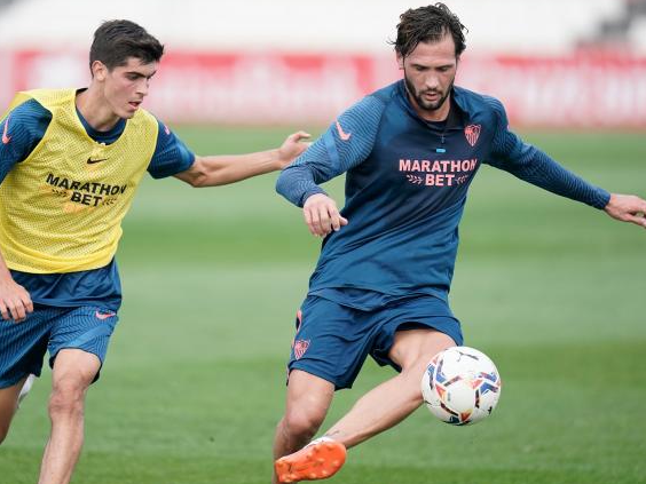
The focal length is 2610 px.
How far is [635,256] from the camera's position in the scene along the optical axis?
33034 millimetres

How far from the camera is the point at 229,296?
27587 millimetres

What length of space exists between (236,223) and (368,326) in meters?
25.1

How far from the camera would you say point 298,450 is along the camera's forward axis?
13.0 metres

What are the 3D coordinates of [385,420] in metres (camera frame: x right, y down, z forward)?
(0.29, 0.84, 12.35)

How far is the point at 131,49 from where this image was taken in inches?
511

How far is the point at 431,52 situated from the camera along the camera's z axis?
12652mm

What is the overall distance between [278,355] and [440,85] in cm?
980

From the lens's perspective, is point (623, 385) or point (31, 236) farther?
point (623, 385)

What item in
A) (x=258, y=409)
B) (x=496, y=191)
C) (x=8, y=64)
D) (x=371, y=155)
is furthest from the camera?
(x=8, y=64)

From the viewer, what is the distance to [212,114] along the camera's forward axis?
2701 inches

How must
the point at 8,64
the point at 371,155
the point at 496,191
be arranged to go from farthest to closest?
the point at 8,64 → the point at 496,191 → the point at 371,155

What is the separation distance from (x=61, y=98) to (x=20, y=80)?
54557 millimetres

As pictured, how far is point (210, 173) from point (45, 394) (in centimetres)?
455

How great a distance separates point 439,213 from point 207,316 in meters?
12.1

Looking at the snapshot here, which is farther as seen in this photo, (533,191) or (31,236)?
(533,191)

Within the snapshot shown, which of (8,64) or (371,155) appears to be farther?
(8,64)

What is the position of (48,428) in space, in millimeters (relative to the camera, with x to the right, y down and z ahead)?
(-1805, 1228, 17175)

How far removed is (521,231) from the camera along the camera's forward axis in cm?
3681

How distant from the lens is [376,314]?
13214 millimetres

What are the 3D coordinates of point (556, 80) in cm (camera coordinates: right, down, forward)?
(624, -432, 6999)

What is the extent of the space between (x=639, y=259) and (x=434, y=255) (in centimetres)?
1962

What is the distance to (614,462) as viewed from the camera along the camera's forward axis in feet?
51.3
